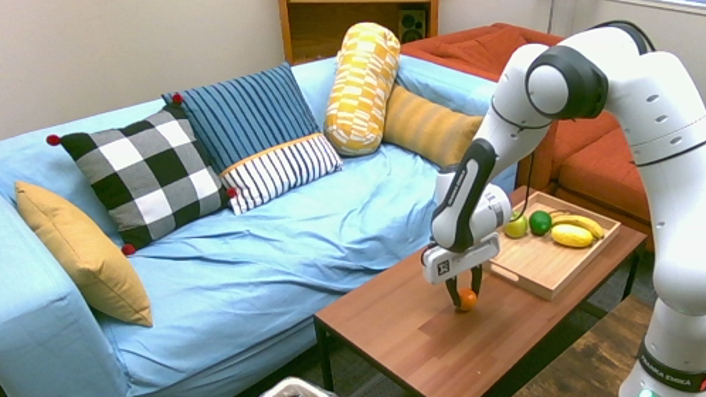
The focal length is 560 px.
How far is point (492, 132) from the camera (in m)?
0.97
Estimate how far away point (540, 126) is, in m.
0.95
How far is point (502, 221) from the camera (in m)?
1.14
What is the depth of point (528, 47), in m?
0.90
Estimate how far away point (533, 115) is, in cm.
92.7
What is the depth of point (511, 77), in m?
0.92
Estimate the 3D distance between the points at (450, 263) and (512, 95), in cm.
44.7
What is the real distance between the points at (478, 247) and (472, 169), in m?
0.33
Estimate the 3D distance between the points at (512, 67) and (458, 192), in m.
0.24
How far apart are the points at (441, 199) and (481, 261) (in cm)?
20.6
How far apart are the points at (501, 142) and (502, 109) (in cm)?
5.4
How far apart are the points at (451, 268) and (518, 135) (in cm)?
40.6
